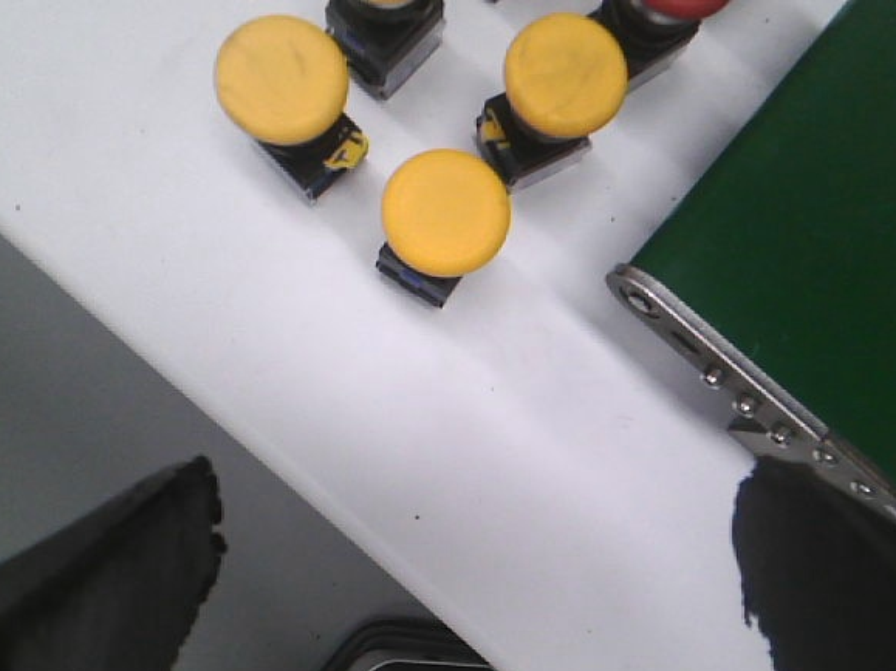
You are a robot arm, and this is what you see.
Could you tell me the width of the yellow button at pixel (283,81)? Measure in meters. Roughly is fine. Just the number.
0.04
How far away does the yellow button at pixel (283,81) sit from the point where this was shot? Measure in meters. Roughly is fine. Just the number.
0.22
